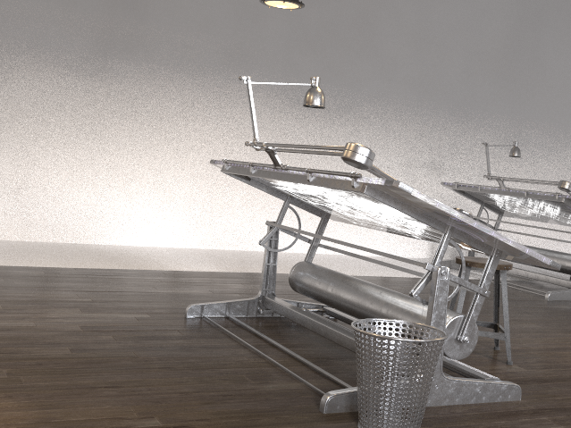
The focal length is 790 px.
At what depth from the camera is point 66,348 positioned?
12.0 feet

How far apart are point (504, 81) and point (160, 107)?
4.26m

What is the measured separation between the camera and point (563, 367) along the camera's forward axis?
413 cm

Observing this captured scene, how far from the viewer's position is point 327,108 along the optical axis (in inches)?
335

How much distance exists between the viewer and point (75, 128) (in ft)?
24.5

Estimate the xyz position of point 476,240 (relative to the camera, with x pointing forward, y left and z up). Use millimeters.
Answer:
(3314, -812, -114)

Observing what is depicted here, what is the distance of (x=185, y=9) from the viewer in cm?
778

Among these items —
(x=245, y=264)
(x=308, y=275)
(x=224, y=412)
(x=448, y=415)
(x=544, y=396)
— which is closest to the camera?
(x=224, y=412)

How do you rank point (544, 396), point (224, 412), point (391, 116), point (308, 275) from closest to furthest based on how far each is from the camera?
point (224, 412), point (544, 396), point (308, 275), point (391, 116)

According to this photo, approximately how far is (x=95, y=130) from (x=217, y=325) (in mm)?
3738

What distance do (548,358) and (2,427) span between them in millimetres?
2921

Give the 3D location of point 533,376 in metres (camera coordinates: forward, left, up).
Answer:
(3.87, -1.23, -0.81)

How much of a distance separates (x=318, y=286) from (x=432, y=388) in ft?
4.20

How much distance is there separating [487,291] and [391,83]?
578 cm

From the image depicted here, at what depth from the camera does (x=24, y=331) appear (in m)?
3.90

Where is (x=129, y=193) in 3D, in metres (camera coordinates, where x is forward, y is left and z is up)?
(7.73, 1.49, 0.20)

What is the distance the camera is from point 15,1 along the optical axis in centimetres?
716

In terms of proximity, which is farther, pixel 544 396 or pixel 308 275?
pixel 308 275

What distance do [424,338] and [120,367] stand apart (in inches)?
51.7

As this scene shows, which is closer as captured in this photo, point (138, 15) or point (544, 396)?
point (544, 396)

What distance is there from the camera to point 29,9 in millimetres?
7212

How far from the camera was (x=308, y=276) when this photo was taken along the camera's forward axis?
4.51 metres
